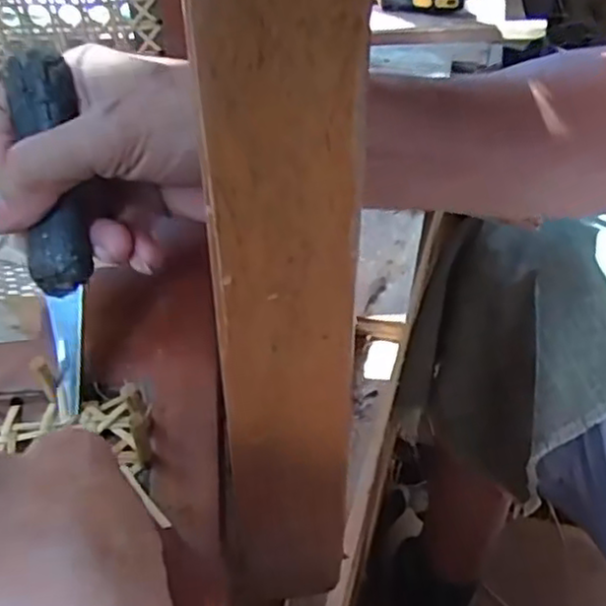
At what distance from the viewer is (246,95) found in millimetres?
135

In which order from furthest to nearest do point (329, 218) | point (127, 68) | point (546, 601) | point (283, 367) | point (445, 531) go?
1. point (546, 601)
2. point (445, 531)
3. point (127, 68)
4. point (283, 367)
5. point (329, 218)

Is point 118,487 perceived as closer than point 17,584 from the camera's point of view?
No

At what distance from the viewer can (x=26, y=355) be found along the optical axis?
273mm

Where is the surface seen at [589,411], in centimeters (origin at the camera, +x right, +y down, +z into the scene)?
(21.4, 8.0, 50.6)

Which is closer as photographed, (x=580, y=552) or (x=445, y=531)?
(x=445, y=531)

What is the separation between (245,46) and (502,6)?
840mm

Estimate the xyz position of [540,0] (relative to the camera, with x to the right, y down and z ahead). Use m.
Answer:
(0.514, -0.655, 1.449)

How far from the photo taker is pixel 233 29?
0.415 ft

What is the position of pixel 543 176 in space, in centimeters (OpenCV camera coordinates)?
(11.8, -6.2, 33.0)

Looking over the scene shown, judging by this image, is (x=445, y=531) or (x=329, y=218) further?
(x=445, y=531)

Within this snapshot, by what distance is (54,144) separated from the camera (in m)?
0.238

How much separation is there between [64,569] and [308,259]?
8.2 centimetres

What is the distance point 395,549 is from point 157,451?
63.8 centimetres

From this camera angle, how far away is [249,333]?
176 mm

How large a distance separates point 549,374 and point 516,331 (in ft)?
0.178

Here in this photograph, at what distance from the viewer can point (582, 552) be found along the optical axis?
0.861 meters

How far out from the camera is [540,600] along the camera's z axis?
2.668 ft

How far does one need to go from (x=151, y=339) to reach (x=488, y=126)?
18.1cm

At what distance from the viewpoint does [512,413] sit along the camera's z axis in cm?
57.2

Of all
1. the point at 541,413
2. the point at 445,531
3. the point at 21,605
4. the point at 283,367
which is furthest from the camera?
the point at 445,531

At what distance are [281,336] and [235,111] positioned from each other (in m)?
0.063

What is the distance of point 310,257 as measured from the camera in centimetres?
16.3
